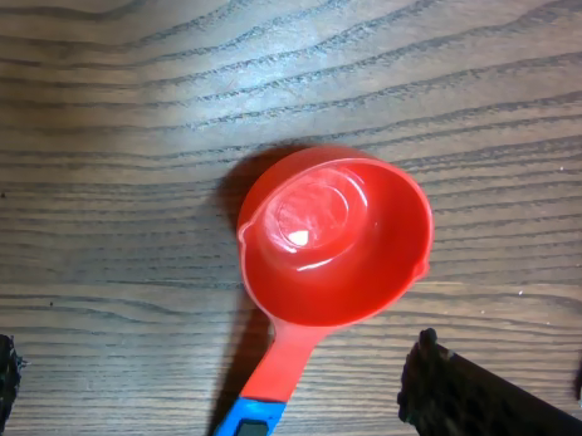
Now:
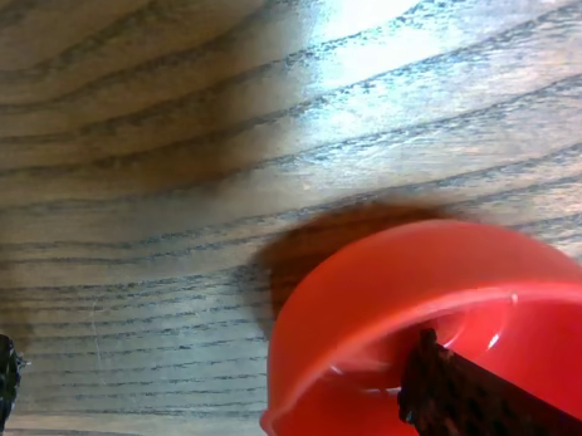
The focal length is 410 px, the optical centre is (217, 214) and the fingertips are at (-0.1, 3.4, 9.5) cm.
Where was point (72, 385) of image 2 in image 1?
[101, 259]
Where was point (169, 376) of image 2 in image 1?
[169, 254]
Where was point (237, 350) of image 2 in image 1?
[214, 236]
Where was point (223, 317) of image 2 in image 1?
[208, 211]
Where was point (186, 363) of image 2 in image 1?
[181, 245]
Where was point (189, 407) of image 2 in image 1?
[179, 279]
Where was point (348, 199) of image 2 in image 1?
[286, 140]
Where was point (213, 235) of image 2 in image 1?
[210, 156]
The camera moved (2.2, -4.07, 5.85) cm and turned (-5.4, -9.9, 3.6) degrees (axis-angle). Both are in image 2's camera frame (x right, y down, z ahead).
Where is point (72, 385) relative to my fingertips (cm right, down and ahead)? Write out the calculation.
In image 1: (101, 259)
Lens distortion: small
With the camera's turn undone = (101, 259) rotated by (5.4, 9.9, -3.6) degrees = (177, 224)
Shift in y = 224 - 385 = -161 px
Pixels from centre = 224 - 214 = 10 px
Depth = (focal length × move down - pixels from centre × move ahead) / shift = (410 × (-4.07) - 10 × 5.85) / (-161) = (-1668.7 - 58.5) / (-161) = -1727.2 / (-161) = 10.7 cm
Right of the camera = (x - centre x) × depth / focal length = (72 - 217) × 10.7 / 410 = -3.8 cm
Down from the camera = (y - centre y) × depth / focal length = (385 - 214) × 10.7 / 410 = 4.5 cm
From the fingertips = (right, down, depth) - fingertips = (-3.8, 4.5, 10.7) - (-0.1, 3.4, 9.5) = (-3.7, 1.1, 1.2) cm
Between the fingers? maybe
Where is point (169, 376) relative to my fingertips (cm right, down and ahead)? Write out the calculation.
In image 1: (169, 254)
Lens distortion: small
With the camera's turn undone = (169, 254) rotated by (5.4, 9.9, -3.6) degrees = (242, 216)
Shift in y = 216 - 376 = -160 px
Pixels from centre = 216 - 214 = 2 px
Depth = (focal length × move down - pixels from centre × move ahead) / shift = (410 × (-4.07) - 2 × 5.85) / (-160) = (-1668.7 - 11.7) / (-160) = -1680.4 / (-160) = 10.5 cm
Right of the camera = (x - centre x) × depth / focal length = (169 - 217) × 10.5 / 410 = -1.2 cm
Down from the camera = (y - centre y) × depth / focal length = (376 - 214) × 10.5 / 410 = 4.1 cm
From the fingertips = (right, down, depth) - fingertips = (-1.2, 4.1, 10.5) - (-0.1, 3.4, 9.5) = (-1.1, 0.7, 1.0) cm
Between the fingers? maybe
